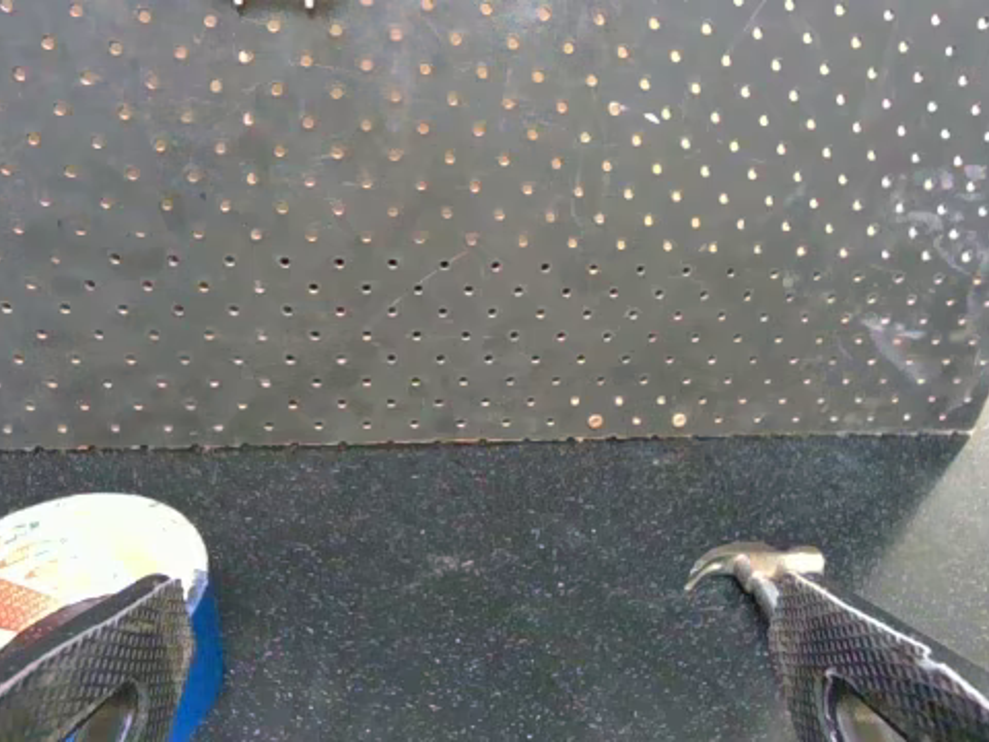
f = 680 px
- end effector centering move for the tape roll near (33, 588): Left 17.2 centimeters; down 11.7 centimeters
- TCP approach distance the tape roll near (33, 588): 10.9 centimeters
